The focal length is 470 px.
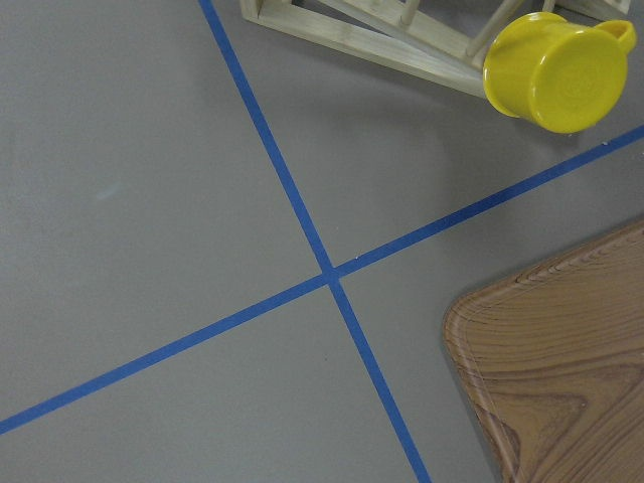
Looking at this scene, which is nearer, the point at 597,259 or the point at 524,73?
the point at 524,73

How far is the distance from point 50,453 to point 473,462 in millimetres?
351

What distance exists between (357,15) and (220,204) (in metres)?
0.180

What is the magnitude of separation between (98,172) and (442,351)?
1.066ft

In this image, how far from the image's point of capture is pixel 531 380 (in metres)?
0.380

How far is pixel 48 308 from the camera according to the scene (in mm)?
386

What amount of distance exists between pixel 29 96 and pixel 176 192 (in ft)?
0.483

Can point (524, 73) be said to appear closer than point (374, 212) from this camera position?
Yes

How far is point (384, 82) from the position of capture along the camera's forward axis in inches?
15.69

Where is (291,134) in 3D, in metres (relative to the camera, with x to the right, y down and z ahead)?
(-0.026, -0.092, 0.395)

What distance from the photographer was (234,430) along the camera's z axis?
0.388 m

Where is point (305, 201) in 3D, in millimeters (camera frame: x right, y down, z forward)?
(-14, -35, 394)

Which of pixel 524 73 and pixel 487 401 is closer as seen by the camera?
pixel 524 73

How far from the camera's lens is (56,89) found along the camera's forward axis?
15.34 inches

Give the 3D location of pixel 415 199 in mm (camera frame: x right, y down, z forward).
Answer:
(79, -37, 397)

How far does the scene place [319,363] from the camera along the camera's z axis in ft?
1.283

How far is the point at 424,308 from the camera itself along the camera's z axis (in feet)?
1.295

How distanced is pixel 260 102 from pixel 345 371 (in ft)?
0.782

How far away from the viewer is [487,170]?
1.310 feet

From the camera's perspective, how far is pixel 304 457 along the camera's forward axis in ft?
1.276
